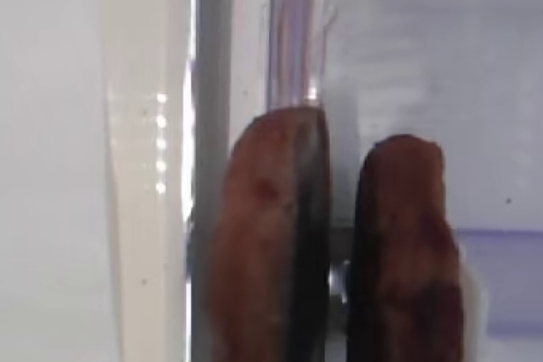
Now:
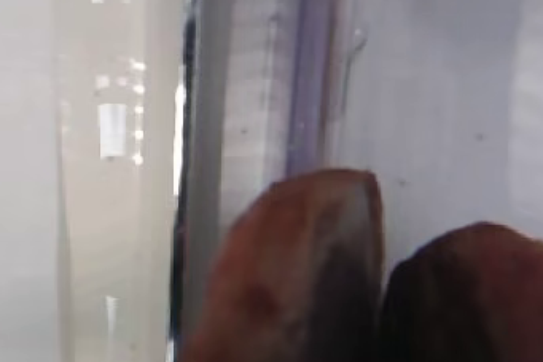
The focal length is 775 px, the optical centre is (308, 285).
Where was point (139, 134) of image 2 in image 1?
[165, 97]
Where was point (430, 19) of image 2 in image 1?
out of view
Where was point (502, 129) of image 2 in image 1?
[452, 83]
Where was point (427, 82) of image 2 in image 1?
[388, 47]
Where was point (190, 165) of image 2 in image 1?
[201, 118]
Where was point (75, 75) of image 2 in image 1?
[116, 53]
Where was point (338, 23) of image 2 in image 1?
[314, 3]
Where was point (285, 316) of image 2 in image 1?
moved
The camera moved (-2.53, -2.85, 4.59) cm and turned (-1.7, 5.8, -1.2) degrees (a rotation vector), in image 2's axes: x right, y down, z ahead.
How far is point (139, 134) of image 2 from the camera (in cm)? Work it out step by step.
Same point in image 1: (165, 97)
Lens distortion: small
Without the rotation = (165, 97) rotated by (1.7, -5.8, 1.2) degrees = (85, 64)
Disparity in y = 64 - 134 = -70 px
Pixels from centre = 64 - 285 = -221 px
Depth = (focal length * move down - pixels from centre * move ahead) / disparity = (775 * (-2.85) - (-221) * 4.59) / (-70) = (-2208.75 - (-1014.39)) / (-70) = -1194.36 / (-70) = 17.1 cm
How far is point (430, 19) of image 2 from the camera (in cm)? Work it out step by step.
Same point in image 1: out of view, so can't triangulate
Depth ≈ 17.3 cm
